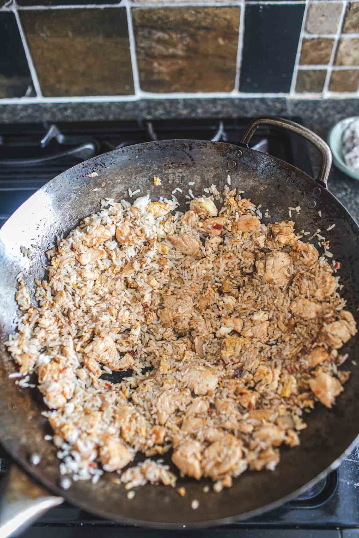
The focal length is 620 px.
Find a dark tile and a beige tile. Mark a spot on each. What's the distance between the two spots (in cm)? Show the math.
Dark tile: at (80, 50), depth ≈ 64.5 cm
Beige tile: at (186, 48), depth ≈ 64.4 cm
Difference in the image plane ≈ 11.1 cm
Depth difference = 64.5 − 64.4 = 0.1 cm
Distance = √(difference in the image plane² + depth difference²) = √(11.1² + 0.1²) = 11.1 cm
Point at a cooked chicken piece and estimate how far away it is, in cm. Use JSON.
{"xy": [222, 457], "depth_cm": 46.4}
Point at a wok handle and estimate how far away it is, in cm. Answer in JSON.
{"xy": [297, 131], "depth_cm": 52.1}
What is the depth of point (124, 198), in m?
0.590
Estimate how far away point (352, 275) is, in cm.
51.5
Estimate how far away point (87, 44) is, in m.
0.639
